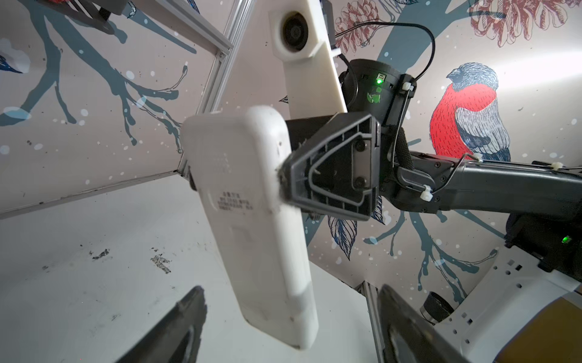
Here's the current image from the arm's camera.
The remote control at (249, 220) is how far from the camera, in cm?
approximately 9.2 cm
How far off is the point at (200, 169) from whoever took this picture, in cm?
approximately 9.4 cm
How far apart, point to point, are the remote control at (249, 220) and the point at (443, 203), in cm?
approximately 23.6 cm
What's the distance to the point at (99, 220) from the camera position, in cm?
approximately 40.2 cm
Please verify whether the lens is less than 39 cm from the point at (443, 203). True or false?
true
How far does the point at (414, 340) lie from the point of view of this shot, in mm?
approximately 67 mm
